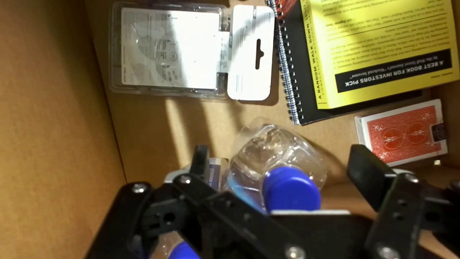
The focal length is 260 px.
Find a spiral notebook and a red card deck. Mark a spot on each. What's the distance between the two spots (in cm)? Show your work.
Spiral notebook: pixel (295, 90), depth ≈ 30.2 cm
Red card deck: pixel (404, 131), depth ≈ 30.3 cm
Offset across the image ≈ 13.4 cm
Depth offset = 30.3 - 30.2 = 0.1 cm
Total distance = √(offset across the image² + depth offset²) = √(13.4² + 0.1²) = 13.4 cm
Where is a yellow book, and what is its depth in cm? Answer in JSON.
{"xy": [380, 39], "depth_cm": 26.8}
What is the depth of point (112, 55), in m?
0.283
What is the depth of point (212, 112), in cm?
31.3
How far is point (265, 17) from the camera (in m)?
0.282
